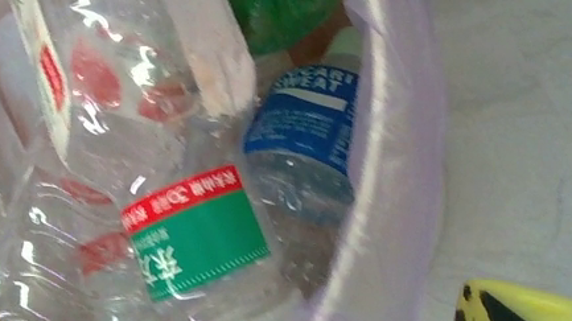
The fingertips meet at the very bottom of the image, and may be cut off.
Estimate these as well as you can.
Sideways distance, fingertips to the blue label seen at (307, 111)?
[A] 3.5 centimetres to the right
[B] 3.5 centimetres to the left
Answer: A
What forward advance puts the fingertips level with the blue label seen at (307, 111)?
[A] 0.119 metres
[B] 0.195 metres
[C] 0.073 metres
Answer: A
